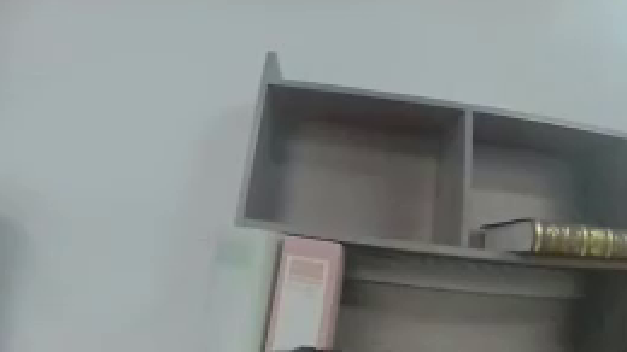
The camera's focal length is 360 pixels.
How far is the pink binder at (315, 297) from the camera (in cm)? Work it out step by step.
True size ≈ 6.3 cm
Endpoints: (274, 292), (339, 301)
Size in the image = √((339 − 274)² + (301 − 292)²) = 66 px
Distance = focal length × true size / size in the image = 360 × 6.3 / 66 = 34.4 cm
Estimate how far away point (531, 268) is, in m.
0.561
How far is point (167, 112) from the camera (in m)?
0.677
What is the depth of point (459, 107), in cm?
50.8
